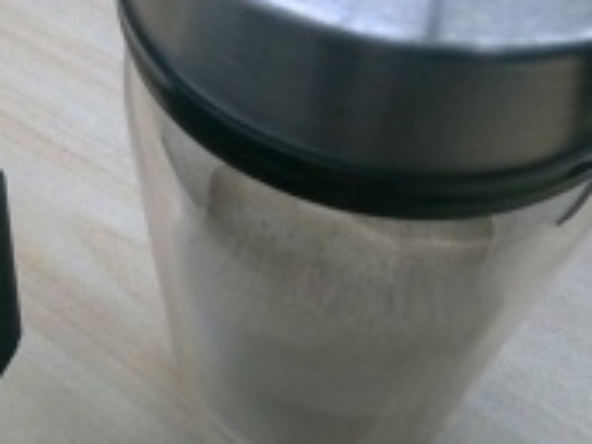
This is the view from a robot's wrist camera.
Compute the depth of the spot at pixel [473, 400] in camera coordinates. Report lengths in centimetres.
14.9 cm
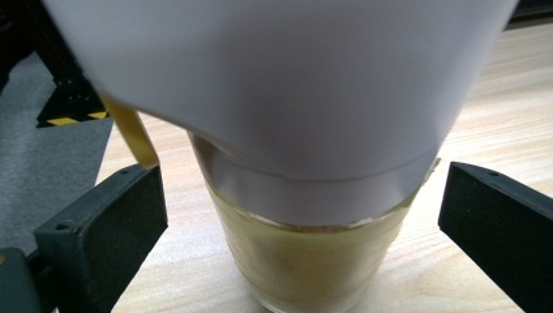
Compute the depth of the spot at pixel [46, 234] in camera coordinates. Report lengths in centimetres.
5.6 cm
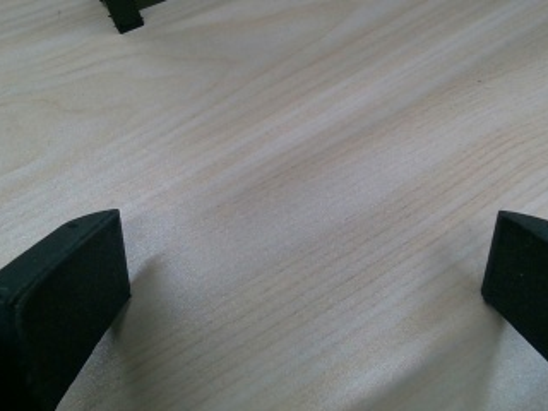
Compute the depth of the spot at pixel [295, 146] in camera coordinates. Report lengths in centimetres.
15.6 cm
